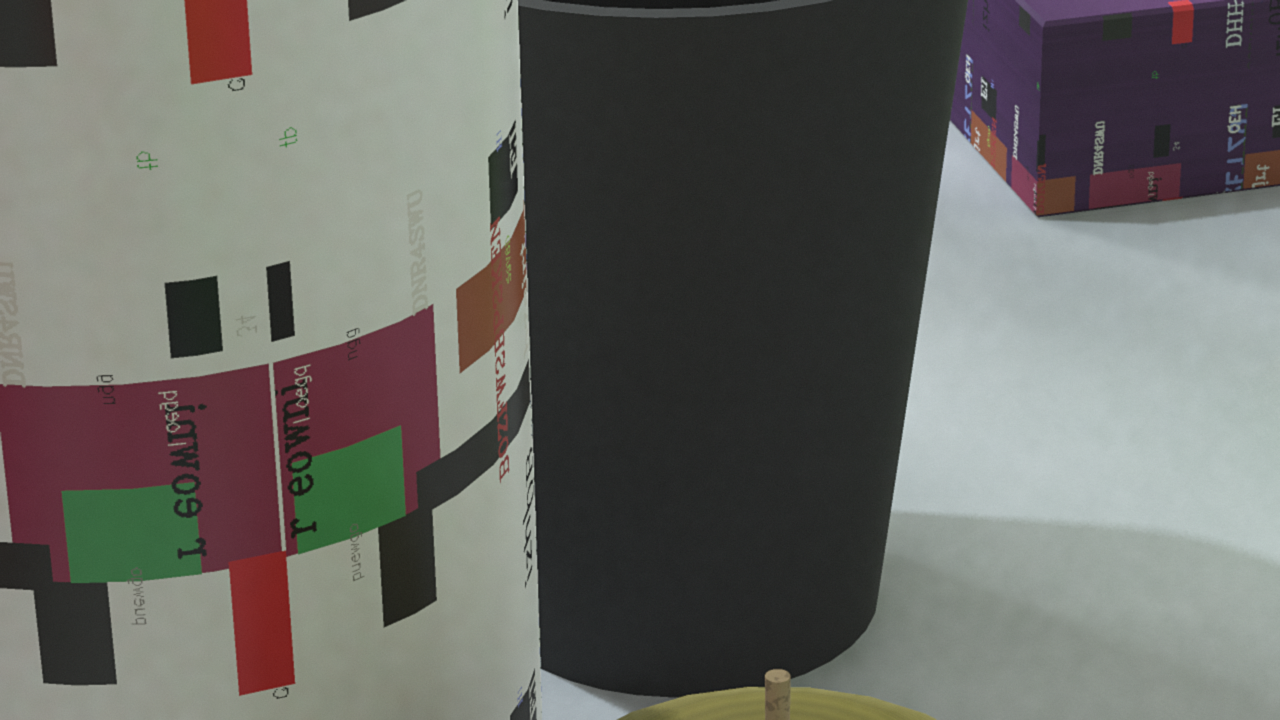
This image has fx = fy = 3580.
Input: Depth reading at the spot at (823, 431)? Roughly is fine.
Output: 0.49 m.
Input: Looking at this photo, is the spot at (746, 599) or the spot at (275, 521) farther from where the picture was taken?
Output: The spot at (746, 599).
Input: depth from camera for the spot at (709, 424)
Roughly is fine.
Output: 0.48 m.
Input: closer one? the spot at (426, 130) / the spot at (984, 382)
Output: The spot at (426, 130).
